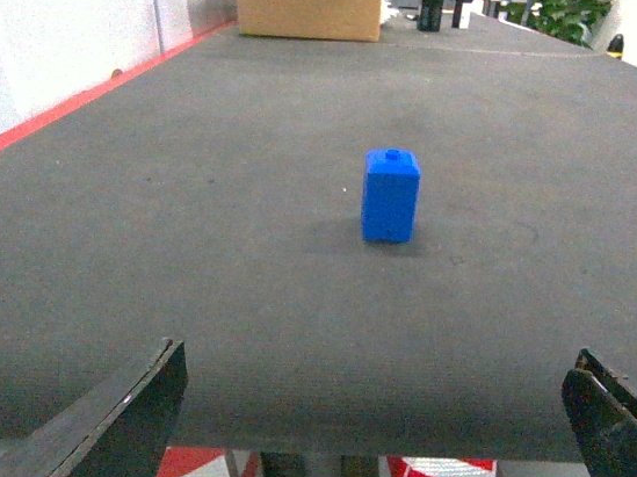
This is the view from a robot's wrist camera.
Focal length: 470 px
Question: Find the depth of point (284,170).
Answer: Close to 23.2 inches.

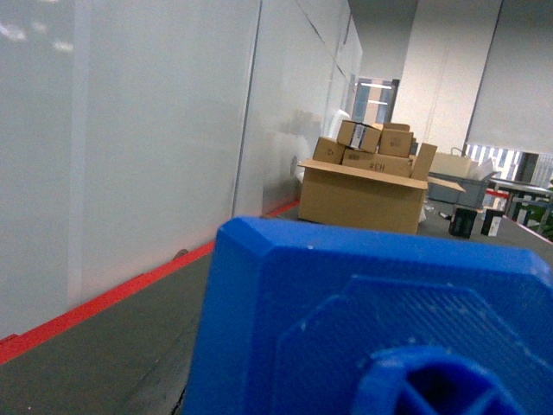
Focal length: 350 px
Question: Find the depth of point (294,293).
Answer: Close to 2.8 inches.

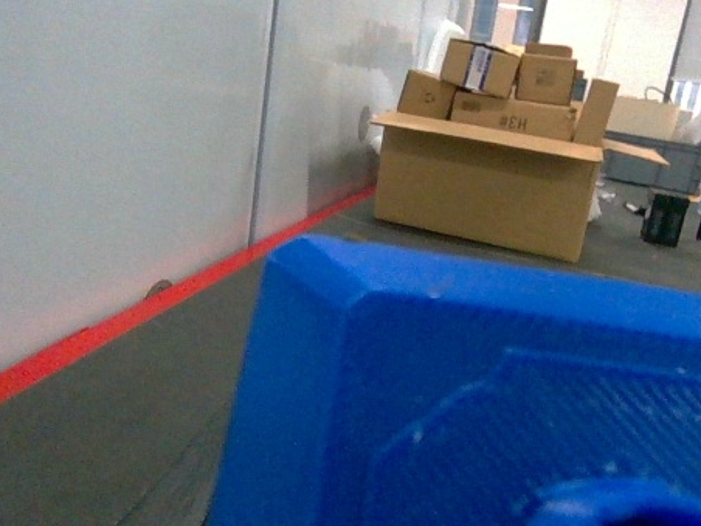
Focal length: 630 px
Question: Find the depth of point (501,511).
Answer: Close to 2.7 inches.

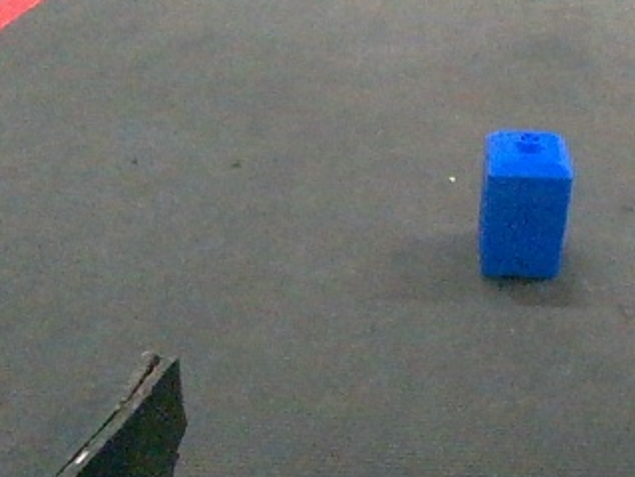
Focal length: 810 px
Question: Find the depth of point (542,416).
Answer: Close to 15.0 inches.

